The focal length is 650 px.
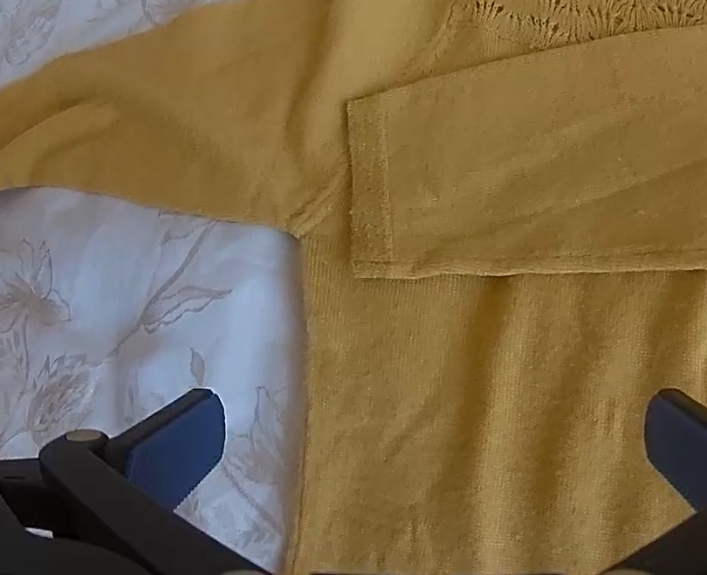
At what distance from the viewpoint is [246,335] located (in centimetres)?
28.6

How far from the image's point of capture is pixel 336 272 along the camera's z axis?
276mm

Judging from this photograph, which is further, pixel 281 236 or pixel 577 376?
pixel 281 236

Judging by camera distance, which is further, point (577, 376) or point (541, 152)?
point (541, 152)

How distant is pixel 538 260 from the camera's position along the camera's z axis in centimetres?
23.7

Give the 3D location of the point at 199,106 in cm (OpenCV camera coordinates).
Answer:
(-8.2, -9.3, 32.5)

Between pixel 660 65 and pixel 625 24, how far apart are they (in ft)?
0.087

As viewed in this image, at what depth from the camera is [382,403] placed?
0.827 feet

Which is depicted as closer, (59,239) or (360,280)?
(360,280)

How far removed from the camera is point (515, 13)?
264mm

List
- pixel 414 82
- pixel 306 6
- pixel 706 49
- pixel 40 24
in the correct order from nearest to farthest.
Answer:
pixel 706 49, pixel 414 82, pixel 306 6, pixel 40 24

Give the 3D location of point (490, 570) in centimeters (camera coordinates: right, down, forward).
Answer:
(4.7, 10.3, 21.6)

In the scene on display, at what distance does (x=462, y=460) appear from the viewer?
0.760 feet

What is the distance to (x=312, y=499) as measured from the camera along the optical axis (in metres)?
0.253

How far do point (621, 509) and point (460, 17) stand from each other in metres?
0.220

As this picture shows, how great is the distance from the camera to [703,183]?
0.213m

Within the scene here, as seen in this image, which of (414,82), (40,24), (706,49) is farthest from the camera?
(40,24)

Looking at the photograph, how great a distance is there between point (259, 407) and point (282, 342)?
0.098ft

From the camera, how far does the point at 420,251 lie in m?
0.259

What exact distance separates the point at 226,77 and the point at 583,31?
182 mm

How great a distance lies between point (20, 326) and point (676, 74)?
1.197ft

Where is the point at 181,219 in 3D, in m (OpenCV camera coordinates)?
(-0.087, -0.033, 0.315)

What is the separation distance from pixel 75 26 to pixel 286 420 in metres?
0.319
